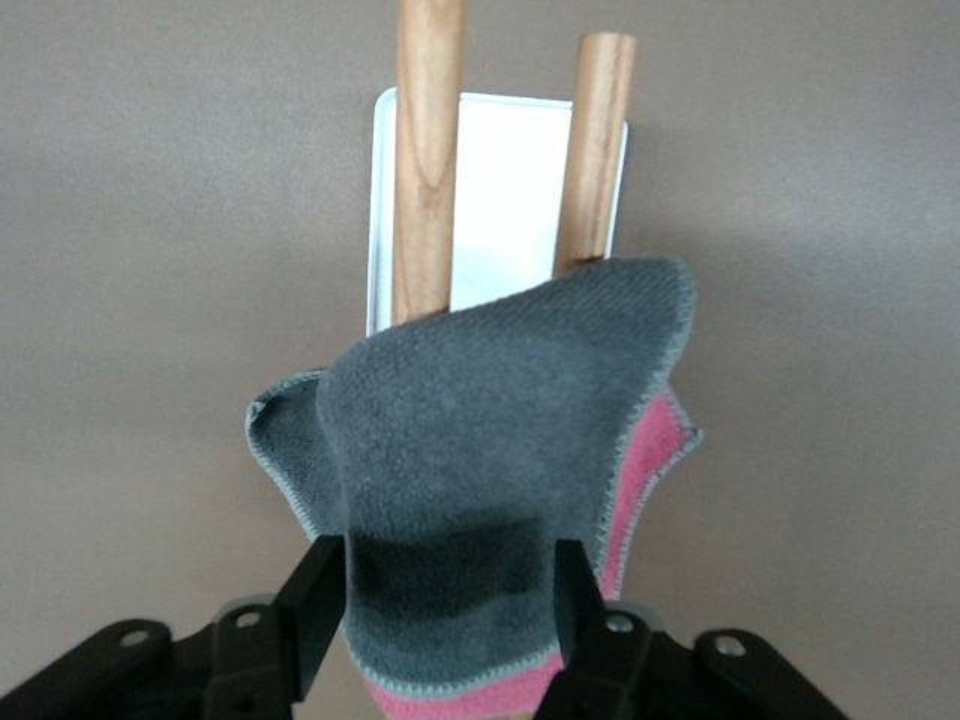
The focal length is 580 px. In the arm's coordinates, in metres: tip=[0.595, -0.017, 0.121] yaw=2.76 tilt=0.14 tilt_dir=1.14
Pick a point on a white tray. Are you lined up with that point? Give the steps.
White tray: pixel (512, 146)
Where the gripper would land: (448, 586)
Gap right in the picture ≈ 0.023 m
Gap up in the picture ≈ 0.133 m
Picture right, in the arm's axes = (cos(yaw), sin(yaw)) = (cos(2.76), sin(2.76)) = (-0.928, 0.372)
Picture up, in the arm's axes = (-sin(yaw), cos(yaw)) = (-0.372, -0.928)
Move = gap right × picture right + gap up × picture up = 0.023 × (-0.928, 0.372) + 0.133 × (-0.372, -0.928) = (-0.071, -0.115) m
Target = tip + move = (0.595, -0.017) + (-0.071, -0.115) = (0.524, -0.132) m
Distance to move = √((-0.071)² + (-0.115)²) = 0.135 m
Lined up (within 0.02 m)? 0.135 ≥ 0.02, so no
